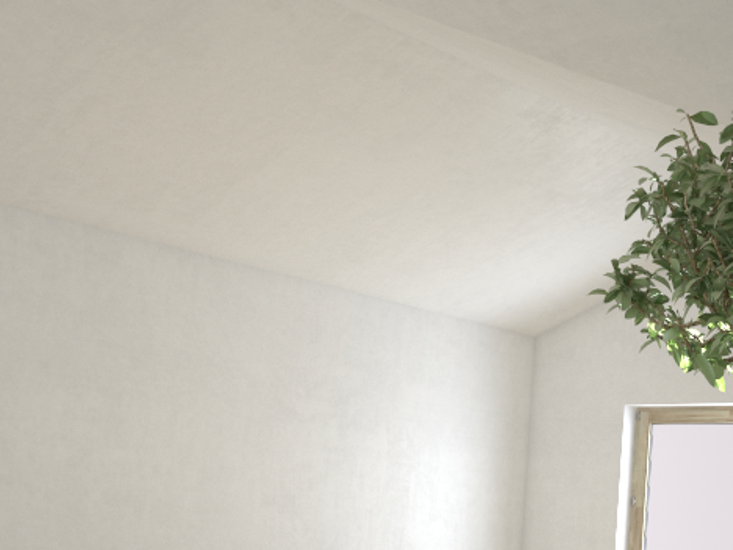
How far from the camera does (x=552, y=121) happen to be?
29.9 feet

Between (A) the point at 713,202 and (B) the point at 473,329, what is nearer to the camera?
(A) the point at 713,202

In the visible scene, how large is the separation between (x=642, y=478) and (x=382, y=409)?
2.38 m

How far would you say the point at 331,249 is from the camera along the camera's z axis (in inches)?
398

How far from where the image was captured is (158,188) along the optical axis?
8.88 meters

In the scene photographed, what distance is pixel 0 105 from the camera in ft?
25.5

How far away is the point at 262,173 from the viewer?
8962 millimetres

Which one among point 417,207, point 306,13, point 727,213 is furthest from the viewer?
point 417,207

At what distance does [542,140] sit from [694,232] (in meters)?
6.29

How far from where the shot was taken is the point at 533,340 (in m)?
12.4

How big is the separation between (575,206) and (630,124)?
177 centimetres

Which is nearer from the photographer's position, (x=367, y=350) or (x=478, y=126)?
(x=478, y=126)

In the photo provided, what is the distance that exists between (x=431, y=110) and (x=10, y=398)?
3.14 metres

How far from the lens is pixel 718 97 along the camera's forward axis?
652 cm

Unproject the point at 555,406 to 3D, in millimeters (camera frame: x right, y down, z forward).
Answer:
(1659, 1154, 12161)

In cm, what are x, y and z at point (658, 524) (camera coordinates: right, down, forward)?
(244, 207, 1144)

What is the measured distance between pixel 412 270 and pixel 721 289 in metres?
7.71

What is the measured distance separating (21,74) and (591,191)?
4300 millimetres

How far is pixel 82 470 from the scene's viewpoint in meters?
8.91

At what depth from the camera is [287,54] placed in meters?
7.88

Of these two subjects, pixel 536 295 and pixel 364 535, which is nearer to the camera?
pixel 364 535

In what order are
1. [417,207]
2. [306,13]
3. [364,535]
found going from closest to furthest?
[306,13], [417,207], [364,535]

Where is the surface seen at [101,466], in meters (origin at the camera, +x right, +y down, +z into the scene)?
(-1.74, 1.25, 9.01)
